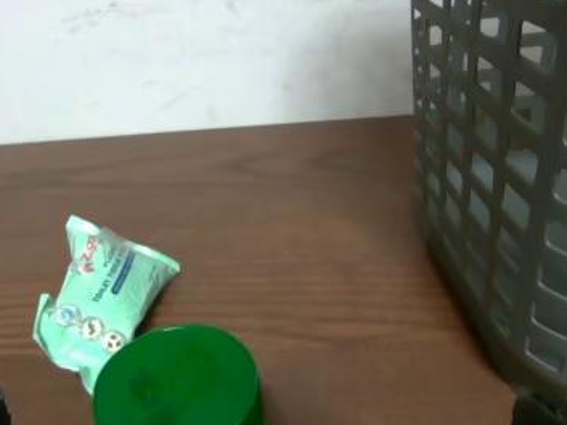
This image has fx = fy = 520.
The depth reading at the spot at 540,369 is 25.3 cm.
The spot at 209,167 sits 53.8 cm from the camera.
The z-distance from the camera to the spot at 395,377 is 30.3 cm.
